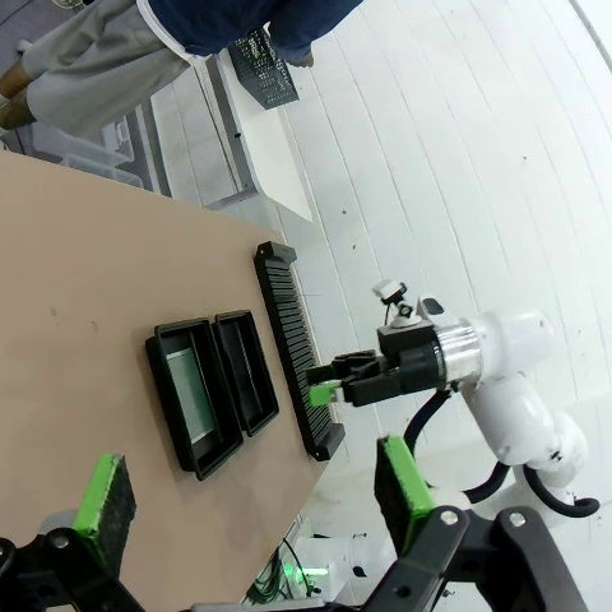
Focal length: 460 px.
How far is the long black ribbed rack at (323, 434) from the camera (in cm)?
95.7
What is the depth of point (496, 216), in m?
1.79
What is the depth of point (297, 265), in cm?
214.6
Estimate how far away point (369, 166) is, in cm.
199.7
